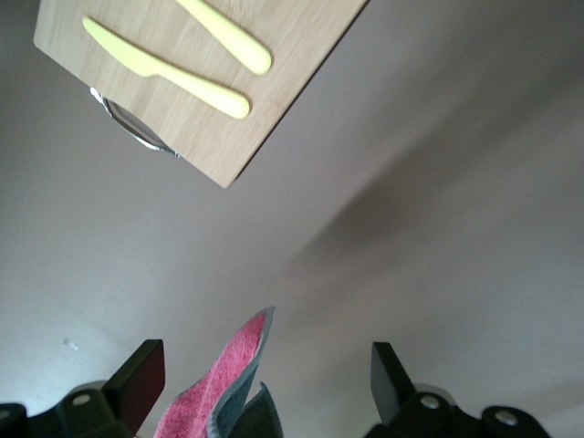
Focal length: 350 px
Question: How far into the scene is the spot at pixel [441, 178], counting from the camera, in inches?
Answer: 13 in

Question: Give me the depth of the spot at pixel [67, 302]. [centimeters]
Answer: 58 cm

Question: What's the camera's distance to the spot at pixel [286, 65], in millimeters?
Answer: 307 mm

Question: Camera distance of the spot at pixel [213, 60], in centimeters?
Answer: 32 cm

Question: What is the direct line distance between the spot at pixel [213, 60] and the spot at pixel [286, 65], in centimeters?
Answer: 7 cm

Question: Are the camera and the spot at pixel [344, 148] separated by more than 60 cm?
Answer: no

